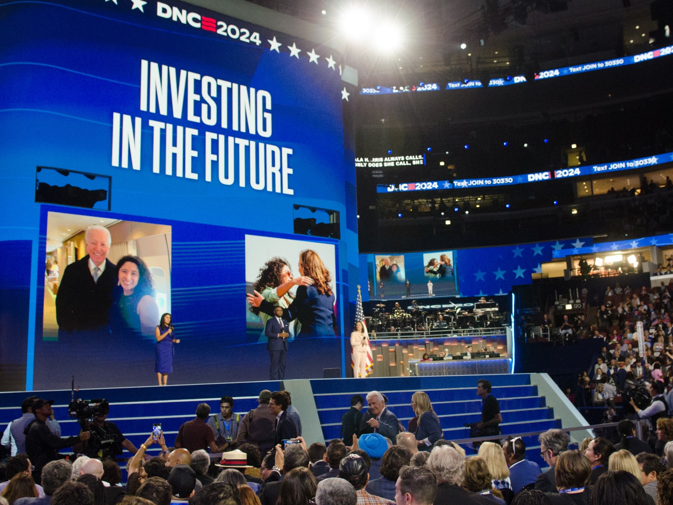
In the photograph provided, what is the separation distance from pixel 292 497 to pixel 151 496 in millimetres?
837

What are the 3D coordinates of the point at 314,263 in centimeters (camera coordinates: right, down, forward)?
(-57, 28, 1947)

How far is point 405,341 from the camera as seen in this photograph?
91.6 ft

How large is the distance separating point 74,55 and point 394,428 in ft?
39.6

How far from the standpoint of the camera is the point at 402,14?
27.9 meters

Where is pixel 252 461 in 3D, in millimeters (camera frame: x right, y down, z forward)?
(-743, 1873, 6627)

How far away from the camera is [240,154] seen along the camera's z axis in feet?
61.0

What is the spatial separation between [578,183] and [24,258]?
34.1m

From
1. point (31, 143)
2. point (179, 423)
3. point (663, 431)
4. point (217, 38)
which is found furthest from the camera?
point (217, 38)

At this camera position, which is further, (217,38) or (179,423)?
(217,38)

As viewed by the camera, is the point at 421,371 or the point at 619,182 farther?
the point at 619,182

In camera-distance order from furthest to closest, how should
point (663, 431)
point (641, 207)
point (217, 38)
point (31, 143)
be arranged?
point (641, 207), point (217, 38), point (31, 143), point (663, 431)

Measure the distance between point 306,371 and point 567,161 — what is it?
25416 mm

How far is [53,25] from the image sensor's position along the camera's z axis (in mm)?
16425

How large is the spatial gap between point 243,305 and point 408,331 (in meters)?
11.2

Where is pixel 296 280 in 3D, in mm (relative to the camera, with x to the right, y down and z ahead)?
(-1011, 731, 19034)

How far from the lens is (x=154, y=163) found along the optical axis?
17.2 metres

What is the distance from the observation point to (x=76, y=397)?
11.9 meters

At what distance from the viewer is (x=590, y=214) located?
37.1m

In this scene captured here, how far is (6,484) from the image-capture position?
5533 mm

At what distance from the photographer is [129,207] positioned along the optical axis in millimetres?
16785

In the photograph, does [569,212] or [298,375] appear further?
[569,212]

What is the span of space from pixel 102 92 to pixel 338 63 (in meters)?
7.16
